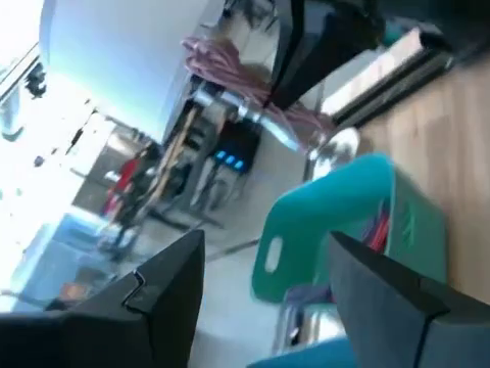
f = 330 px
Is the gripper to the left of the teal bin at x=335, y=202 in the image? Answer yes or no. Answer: Yes
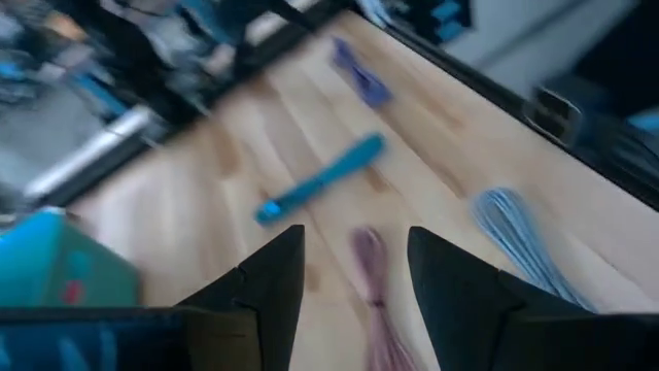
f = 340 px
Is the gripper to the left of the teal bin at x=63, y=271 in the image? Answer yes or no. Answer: No
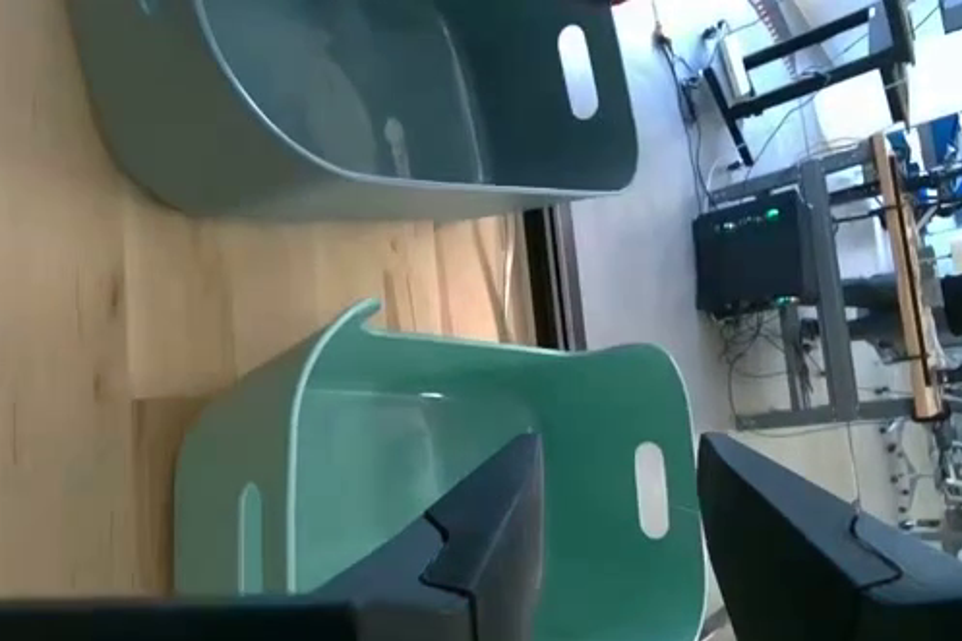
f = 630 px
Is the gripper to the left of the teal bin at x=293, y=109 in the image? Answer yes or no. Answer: No
